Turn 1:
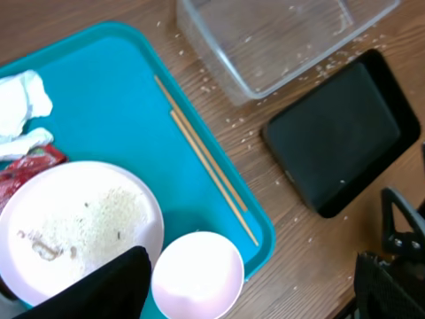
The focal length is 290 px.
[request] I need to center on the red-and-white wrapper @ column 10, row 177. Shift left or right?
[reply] Left for the red-and-white wrapper @ column 10, row 177.
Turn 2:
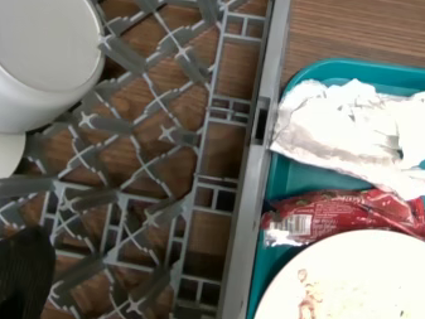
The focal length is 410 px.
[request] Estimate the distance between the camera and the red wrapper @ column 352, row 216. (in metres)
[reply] 0.315 metres or so.
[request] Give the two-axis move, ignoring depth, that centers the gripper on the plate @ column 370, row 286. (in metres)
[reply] Move 0.092 metres to the right and 0.193 metres down.
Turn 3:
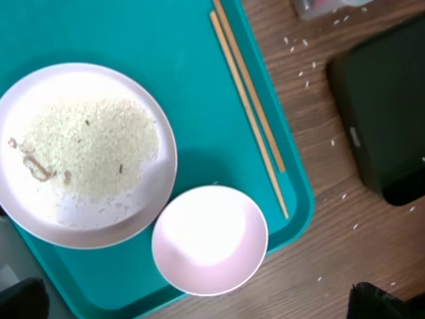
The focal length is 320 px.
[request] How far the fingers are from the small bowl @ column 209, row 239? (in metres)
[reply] Approximately 0.273 metres.
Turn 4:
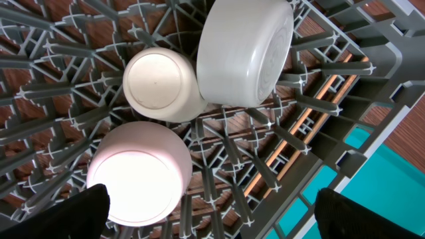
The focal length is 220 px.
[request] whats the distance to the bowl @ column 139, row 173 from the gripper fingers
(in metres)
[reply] 0.140 metres.
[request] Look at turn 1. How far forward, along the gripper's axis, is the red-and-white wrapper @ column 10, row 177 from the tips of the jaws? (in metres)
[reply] Looks like 0.218 metres.
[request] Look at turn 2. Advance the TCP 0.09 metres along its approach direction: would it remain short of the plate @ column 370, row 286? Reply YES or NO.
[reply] YES.
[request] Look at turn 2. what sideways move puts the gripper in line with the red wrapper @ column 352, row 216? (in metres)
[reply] Approximately 0.078 metres to the right.
